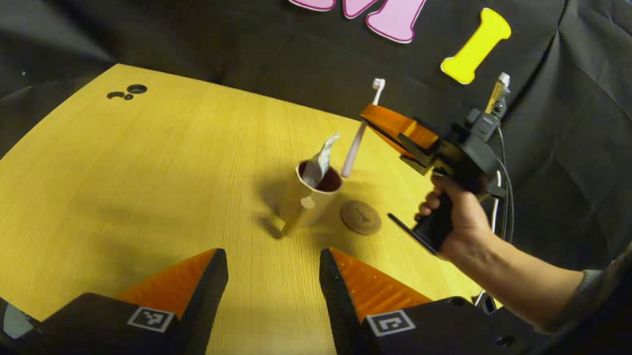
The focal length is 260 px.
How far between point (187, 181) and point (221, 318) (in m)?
0.25

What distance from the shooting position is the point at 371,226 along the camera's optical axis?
1.615 ft

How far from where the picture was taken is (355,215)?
1.625ft

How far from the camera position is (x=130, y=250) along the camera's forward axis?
264 millimetres

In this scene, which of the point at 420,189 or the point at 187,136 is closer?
the point at 187,136

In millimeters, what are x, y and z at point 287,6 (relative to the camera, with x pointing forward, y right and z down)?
(471, -51, -442)

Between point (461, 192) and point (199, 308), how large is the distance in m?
0.27

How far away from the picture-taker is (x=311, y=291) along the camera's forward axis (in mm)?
346

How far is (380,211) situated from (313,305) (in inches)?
10.75

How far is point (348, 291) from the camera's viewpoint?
11.0cm

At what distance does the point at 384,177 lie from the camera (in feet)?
2.11

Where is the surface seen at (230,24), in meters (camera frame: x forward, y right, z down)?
(0.494, -0.195, -0.411)

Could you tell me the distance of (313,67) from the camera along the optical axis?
0.64 m

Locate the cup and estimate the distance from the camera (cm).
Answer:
(306, 195), 36.6 cm

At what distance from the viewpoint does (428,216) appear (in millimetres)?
283

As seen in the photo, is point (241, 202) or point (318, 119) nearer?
point (241, 202)

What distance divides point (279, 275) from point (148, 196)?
23.4cm

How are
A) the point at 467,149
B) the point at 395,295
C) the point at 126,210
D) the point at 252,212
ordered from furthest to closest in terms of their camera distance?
the point at 252,212, the point at 126,210, the point at 467,149, the point at 395,295
